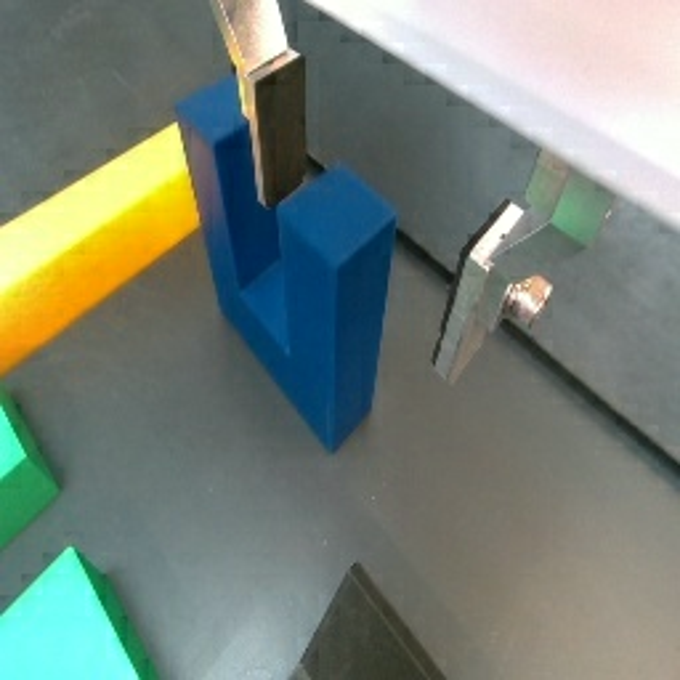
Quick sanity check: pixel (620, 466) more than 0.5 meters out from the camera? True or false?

False

